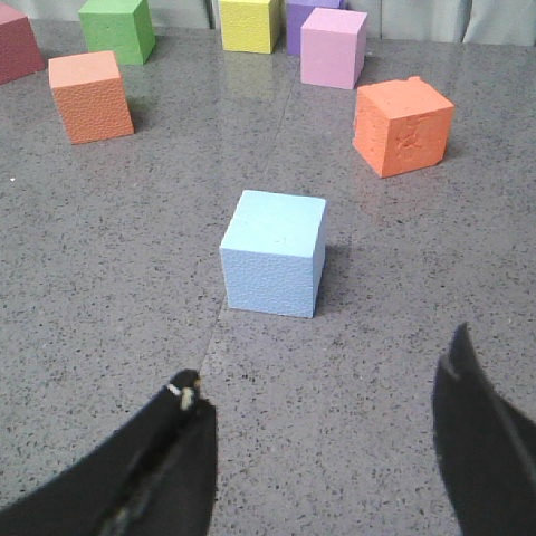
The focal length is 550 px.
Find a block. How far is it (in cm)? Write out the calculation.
Position in the image: (274, 239)
Endpoints: (265, 311), (279, 194)
Apparent span = √((279 − 265)² + (311 − 194)²) = 118 px
Real span ≈ 8.1 cm
Distance = focal length × real span ÷ apparent span = 550 × 8.1 ÷ 118 = 37.8 cm
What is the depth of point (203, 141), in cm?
53.6
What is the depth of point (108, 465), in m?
0.078
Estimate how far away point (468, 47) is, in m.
0.687
